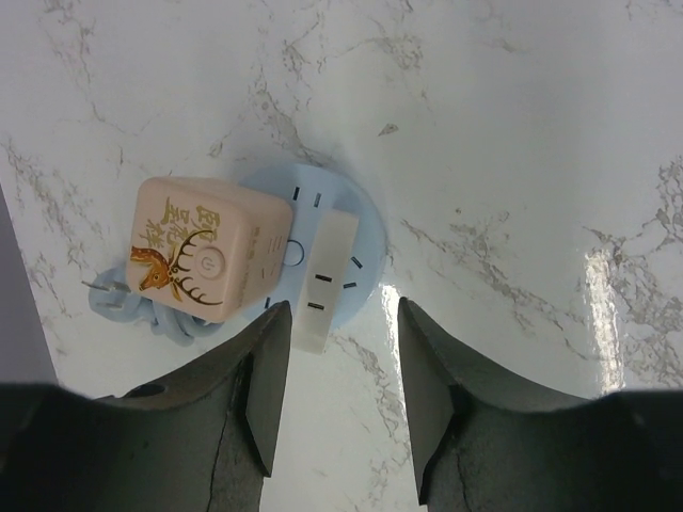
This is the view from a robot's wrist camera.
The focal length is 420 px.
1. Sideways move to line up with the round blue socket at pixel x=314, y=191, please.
Left: 1.7 cm.
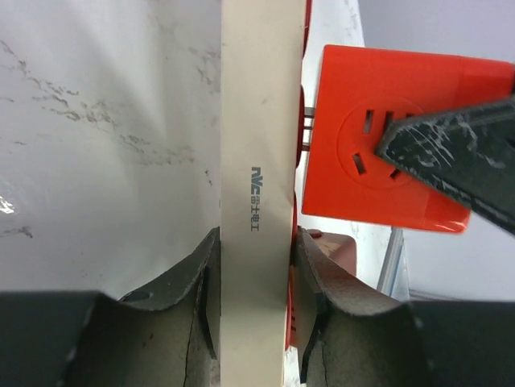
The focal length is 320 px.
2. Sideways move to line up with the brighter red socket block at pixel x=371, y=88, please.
Right: 3.6 cm.
